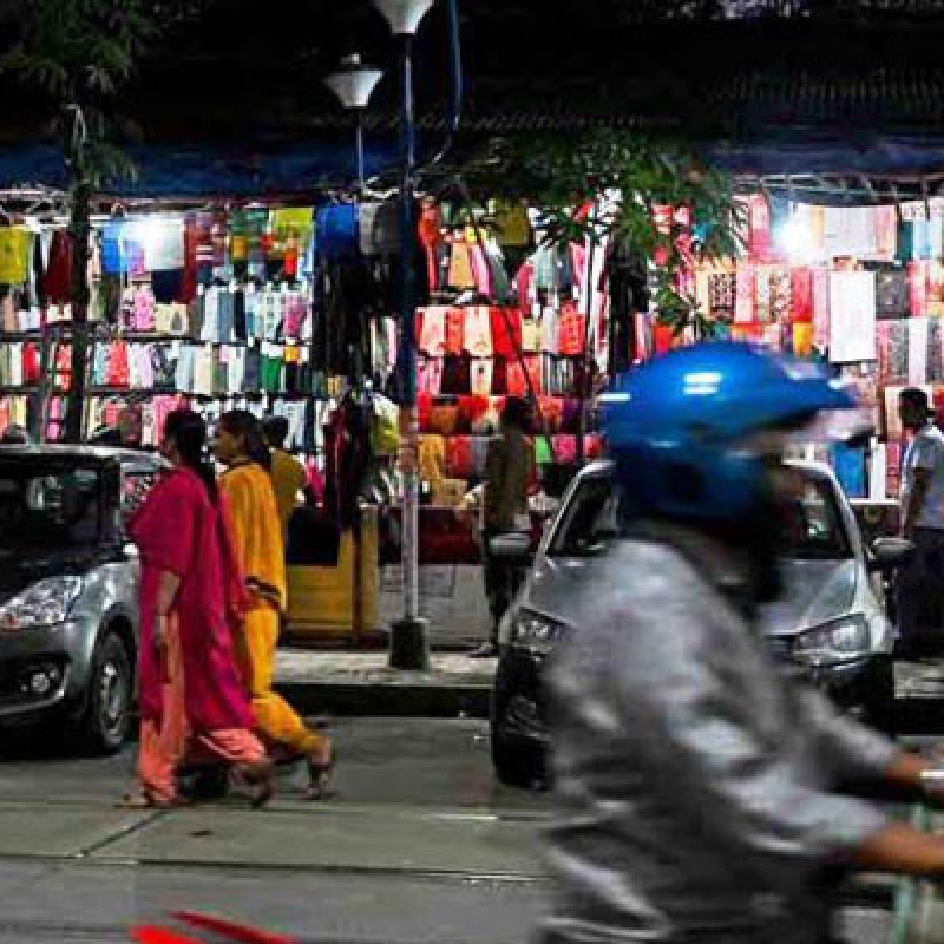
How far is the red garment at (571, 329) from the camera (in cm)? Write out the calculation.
Opposite edges: (570, 303), (568, 355)
Real size ≈ 39.6 cm
Apparent size = √((570 - 568)² + (355 - 303)²) = 52 px
Focal length ≈ 2420 px
Distance = focal length · real size / apparent size = 2420 · 39.6 / 52 = 1842.9 cm
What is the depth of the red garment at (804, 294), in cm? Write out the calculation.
Opposite edges: (803, 267), (803, 321)
Real size ≈ 39.6 cm
Apparent size = 321 - 267 = 54 px
Distance = focal length · real size / apparent size = 2420 · 39.6 / 54 = 1774.7 cm
